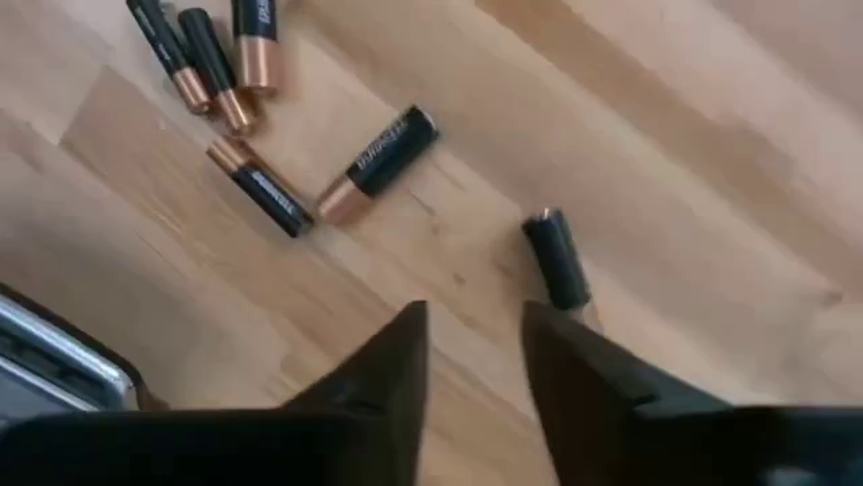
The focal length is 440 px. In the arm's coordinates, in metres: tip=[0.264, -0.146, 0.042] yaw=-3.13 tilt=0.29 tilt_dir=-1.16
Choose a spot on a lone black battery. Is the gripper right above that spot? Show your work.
Lone black battery: at (556, 261)
Where the gripper would land: (483, 284)
Error right in the image ≈ 0.025 m
Error up in the image ≈ 0.010 m
Image right, in the arm's axes = (cos(yaw), sin(yaw)) = (cos(-3.13), sin(-3.13)) = (-1.000, -0.012)
Image up, in the arm's axes = (-sin(yaw), cos(yaw)) = (0.012, -1.000)
Move = error right · image right + error up · image up = 0.025 · (-1.000, -0.012) + 0.010 · (0.012, -1.000) = (-0.025, -0.010) m
Target = tip + move = (0.264, -0.146) + (-0.025, -0.010) = (0.239, -0.156) m
Length of the move = √((-0.025)² + (-0.010)²) = 0.027 m
Lined up (within 0.02 m)? 0.027 ≥ 0.02, so no
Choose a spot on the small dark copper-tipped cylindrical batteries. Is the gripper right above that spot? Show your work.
Small dark copper-tipped cylindrical batteries: at (236, 111)
Where the gripper would land: (483, 284)
Error right in the image ≈ -0.085 m
Error up in the image ≈ 0.061 m
Image right, in the arm's axes = (cos(yaw), sin(yaw)) = (cos(-3.13), sin(-3.13)) = (-1.000, -0.012)
Image up, in the arm's axes = (-sin(yaw), cos(yaw)) = (0.012, -1.000)
Move = error right · image right + error up · image up = -0.085 · (-1.000, -0.012) + 0.061 · (0.012, -1.000) = (0.086, -0.060) m
Target = tip + move = (0.264, -0.146) + (0.086, -0.060) = (0.350, -0.206) m
Length of the move = √(0.086² + (-0.060)²) = 0.105 m
Lined up (within 0.02 m)? 0.105 ≥ 0.02, so no
